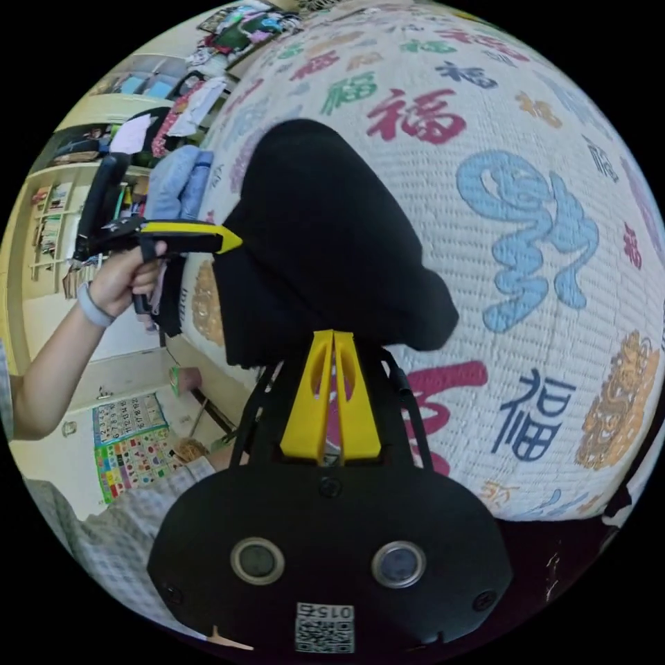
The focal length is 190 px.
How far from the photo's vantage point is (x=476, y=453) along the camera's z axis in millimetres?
125

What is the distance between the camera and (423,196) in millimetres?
127

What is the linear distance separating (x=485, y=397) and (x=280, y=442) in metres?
0.16

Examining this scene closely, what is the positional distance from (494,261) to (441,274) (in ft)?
0.15

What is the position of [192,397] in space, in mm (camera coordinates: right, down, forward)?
(-1310, 553, 1472)

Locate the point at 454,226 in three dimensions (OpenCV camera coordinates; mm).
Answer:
(94, -86, 121)

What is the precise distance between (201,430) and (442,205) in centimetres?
177.8

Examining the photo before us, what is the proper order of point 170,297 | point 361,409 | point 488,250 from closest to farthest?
point 361,409
point 488,250
point 170,297

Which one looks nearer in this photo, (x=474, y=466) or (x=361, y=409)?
(x=361, y=409)

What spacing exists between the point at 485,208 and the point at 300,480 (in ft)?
0.65

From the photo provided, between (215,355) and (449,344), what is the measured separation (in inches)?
14.92

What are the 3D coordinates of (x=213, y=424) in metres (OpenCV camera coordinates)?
(-0.973, 0.698, 1.300)

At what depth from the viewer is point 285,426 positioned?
66mm

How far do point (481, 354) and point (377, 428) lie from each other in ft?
0.38

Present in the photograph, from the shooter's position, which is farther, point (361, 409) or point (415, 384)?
point (415, 384)

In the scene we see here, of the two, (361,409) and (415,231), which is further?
(415,231)

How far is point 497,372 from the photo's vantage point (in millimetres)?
120

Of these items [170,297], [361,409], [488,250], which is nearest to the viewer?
[361,409]

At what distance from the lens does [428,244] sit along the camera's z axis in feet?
0.44

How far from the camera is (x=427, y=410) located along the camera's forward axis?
14.9cm

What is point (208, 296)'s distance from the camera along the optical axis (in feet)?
1.06

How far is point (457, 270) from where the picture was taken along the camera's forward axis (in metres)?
0.13

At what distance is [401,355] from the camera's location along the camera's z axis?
15.9cm
